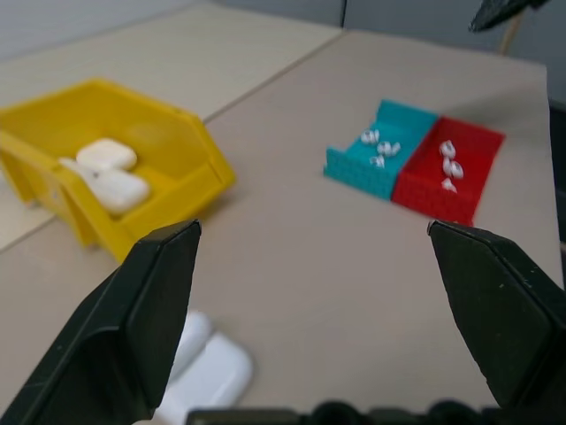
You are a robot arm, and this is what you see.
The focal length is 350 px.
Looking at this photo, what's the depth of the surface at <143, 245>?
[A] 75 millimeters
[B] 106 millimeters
[A] 75 millimeters
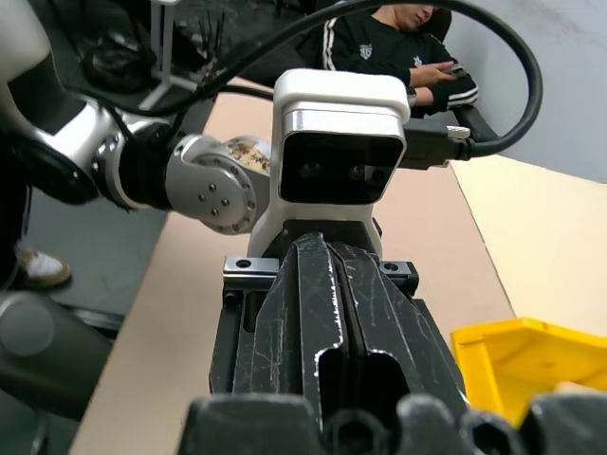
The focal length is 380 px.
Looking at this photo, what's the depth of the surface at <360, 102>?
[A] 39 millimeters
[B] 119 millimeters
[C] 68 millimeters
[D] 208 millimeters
[B] 119 millimeters
